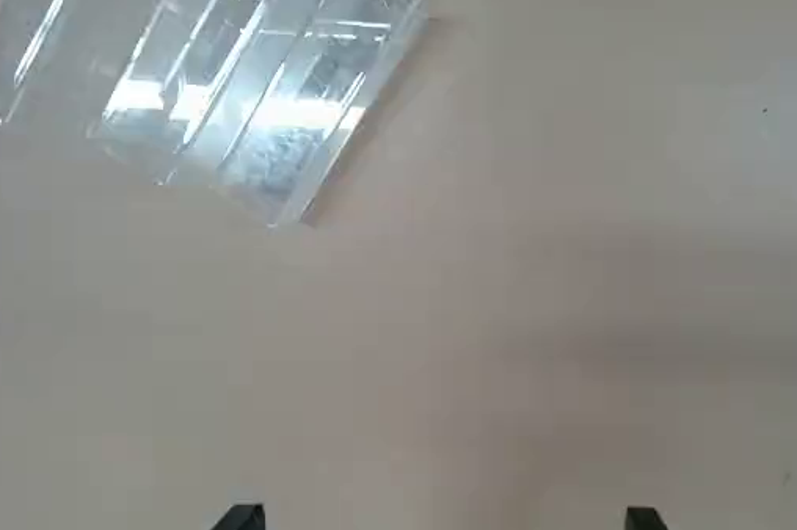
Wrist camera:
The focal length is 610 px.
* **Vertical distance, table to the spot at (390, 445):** 0.000 m
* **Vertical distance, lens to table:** 0.606 m
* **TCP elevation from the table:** 0.466 m
